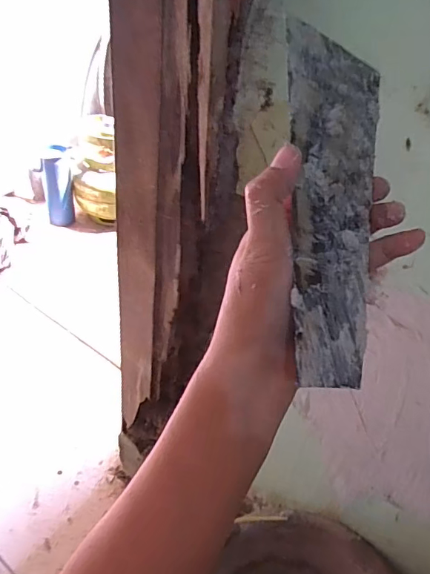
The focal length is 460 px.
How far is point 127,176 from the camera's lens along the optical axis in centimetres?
45.1

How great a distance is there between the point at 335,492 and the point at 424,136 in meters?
0.456

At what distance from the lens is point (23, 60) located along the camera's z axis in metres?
1.322

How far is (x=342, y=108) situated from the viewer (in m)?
0.283

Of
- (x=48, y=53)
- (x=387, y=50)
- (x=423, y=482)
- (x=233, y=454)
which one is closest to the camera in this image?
(x=233, y=454)

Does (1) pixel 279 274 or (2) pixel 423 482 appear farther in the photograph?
(2) pixel 423 482

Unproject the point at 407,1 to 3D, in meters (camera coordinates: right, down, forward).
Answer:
(0.129, -0.190, 0.307)

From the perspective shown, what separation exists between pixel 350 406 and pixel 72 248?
3.857 ft

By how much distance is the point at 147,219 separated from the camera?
0.471 m

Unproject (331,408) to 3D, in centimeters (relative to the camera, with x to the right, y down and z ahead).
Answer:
(13.1, 13.6, 51.7)

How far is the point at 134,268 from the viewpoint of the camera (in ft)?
1.703

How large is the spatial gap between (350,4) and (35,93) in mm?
1275

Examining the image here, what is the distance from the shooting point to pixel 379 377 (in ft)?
1.483

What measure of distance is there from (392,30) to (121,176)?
0.870 ft

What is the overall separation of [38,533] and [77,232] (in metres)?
0.926

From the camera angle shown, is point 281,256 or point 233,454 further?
point 233,454

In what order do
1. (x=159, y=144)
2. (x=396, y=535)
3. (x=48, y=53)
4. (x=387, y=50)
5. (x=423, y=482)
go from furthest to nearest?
1. (x=48, y=53)
2. (x=396, y=535)
3. (x=423, y=482)
4. (x=159, y=144)
5. (x=387, y=50)

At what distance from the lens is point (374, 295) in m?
0.413

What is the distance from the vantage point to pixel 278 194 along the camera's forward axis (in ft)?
0.780

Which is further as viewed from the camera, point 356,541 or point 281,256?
point 356,541

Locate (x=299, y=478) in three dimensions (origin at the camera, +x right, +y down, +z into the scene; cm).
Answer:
(11.8, 26.6, 63.8)

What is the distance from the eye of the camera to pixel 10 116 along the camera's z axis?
4.321 feet

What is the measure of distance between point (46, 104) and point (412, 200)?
132.3cm
